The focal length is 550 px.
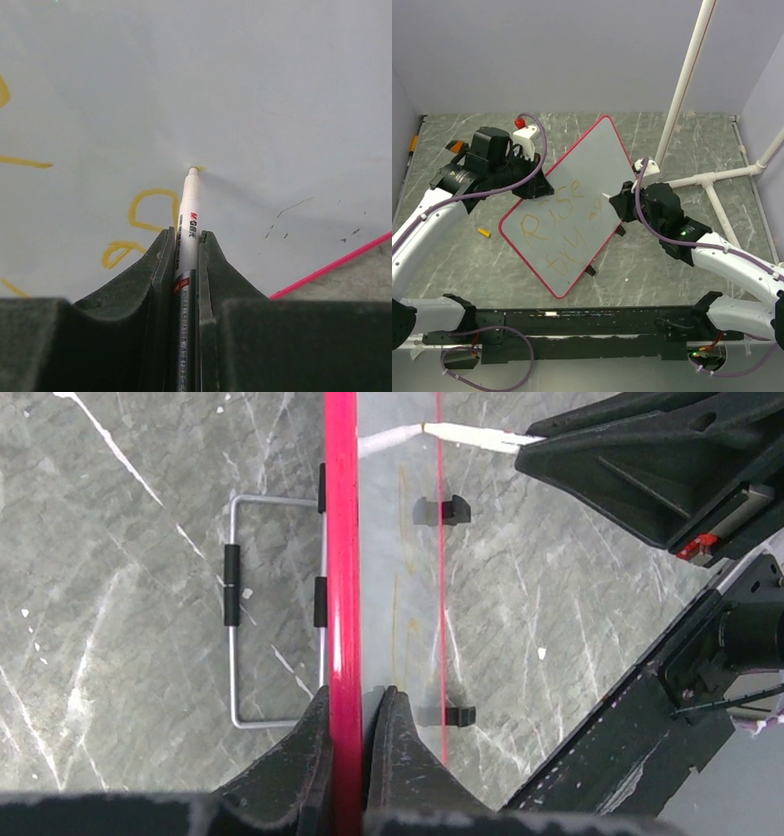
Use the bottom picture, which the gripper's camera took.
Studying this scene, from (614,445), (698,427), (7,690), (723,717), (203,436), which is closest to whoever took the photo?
(698,427)

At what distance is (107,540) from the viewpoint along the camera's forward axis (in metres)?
0.331

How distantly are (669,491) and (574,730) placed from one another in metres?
0.280

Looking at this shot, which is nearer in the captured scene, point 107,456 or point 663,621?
point 107,456

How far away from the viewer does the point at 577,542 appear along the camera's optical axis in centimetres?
47.6

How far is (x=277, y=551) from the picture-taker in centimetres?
37.2

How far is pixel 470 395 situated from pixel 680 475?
0.244m

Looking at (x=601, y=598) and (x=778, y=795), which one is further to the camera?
(x=778, y=795)

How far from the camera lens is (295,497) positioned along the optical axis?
14.87 inches

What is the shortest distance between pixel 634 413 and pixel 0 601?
1.130 feet

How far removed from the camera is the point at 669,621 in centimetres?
51.7

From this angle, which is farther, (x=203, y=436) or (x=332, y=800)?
(x=203, y=436)

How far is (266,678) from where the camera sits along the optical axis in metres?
0.364

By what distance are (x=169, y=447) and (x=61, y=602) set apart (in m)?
0.117

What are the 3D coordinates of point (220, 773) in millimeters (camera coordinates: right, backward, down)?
(-112, -348, 104)

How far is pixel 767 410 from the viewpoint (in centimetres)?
18.6

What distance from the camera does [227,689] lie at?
354 mm

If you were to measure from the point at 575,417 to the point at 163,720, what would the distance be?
0.288 metres

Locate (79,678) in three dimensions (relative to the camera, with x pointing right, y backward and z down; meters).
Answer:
(-0.187, -0.320, 0.039)

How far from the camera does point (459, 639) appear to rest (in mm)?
424

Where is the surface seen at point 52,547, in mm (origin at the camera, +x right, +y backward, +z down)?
(-200, -319, -39)

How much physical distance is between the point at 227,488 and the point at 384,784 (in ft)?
1.039

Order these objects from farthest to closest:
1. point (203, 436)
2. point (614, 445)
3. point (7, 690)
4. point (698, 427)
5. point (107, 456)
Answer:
point (203, 436), point (107, 456), point (7, 690), point (614, 445), point (698, 427)
